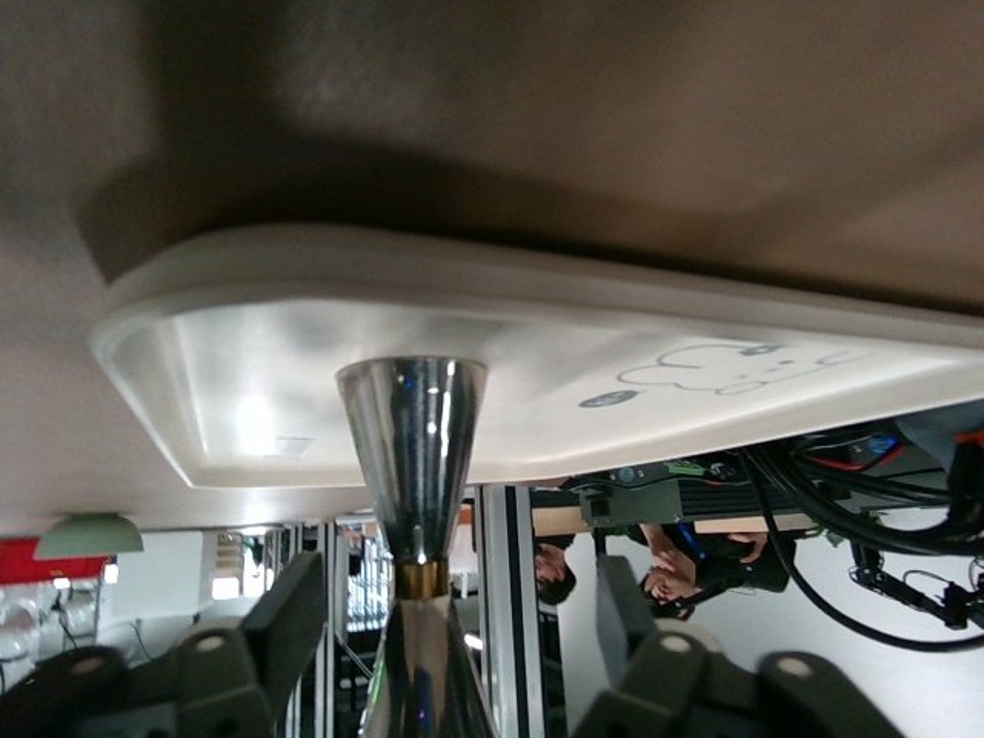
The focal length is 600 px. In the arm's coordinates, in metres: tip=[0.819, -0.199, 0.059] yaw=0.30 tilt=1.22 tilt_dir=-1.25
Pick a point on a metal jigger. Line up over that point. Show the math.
Metal jigger: pixel (411, 408)
Where the gripper would land: (446, 388)
Error right in the image ≈ -0.006 m
Error up in the image ≈ 0.038 m (measured parallel to the ground, though from here the point appears below the landing spot)
Image right, in the arm's axes = (cos(yaw), sin(yaw)) = (cos(0.30), sin(0.30)) = (0.955, 0.296)
Image up, in the arm's axes = (-sin(yaw), cos(yaw)) = (-0.296, 0.955)
Move = error right · image right + error up · image up = -0.006 · (0.955, 0.296) + 0.038 · (-0.296, 0.955) = (-0.017, 0.035) m
New position = tip + move = (0.819, -0.199) + (-0.017, 0.035) = (0.802, -0.164) m
Length of the move = √((-0.017)² + 0.035²) = 0.039 m
Lined up to begin with (within 0.02 m)? 0.039 ≥ 0.02, so no
